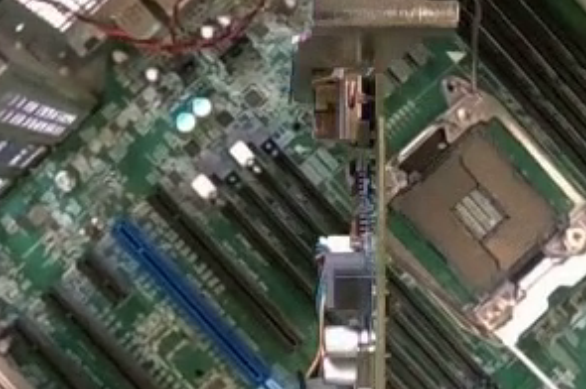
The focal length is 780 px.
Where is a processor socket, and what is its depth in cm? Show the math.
Position in the image: (475, 209)
Endpoints: (428, 158), (527, 266)
Size in pixels = √((527 − 428)² + (266 − 158)²) = 147 px
Actual size ≈ 6.3 cm
Depth = focal length × actual size / size in pixels = 780 × 6.3 / 147 = 33.4 cm
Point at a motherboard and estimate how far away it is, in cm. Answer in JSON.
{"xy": [583, 276], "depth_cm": 32.2}
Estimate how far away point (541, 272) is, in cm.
32.6
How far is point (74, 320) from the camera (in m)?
0.328
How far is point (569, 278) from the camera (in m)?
0.322
